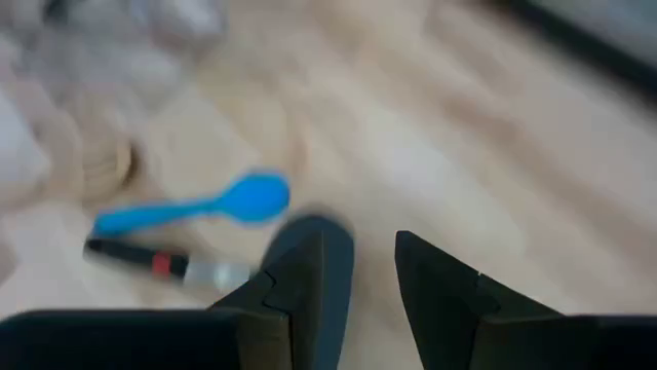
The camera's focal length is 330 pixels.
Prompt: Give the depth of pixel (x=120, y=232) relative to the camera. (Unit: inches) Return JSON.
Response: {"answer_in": 12.8}

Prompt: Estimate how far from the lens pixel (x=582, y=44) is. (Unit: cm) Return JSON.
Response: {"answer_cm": 25.3}

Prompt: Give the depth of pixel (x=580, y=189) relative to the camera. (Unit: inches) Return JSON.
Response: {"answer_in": 9.5}

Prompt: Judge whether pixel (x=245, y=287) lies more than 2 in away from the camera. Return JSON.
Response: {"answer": true}

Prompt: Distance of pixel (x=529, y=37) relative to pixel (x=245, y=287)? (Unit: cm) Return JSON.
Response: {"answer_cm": 30.9}

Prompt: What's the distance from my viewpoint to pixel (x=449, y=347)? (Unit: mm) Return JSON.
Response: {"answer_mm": 68}

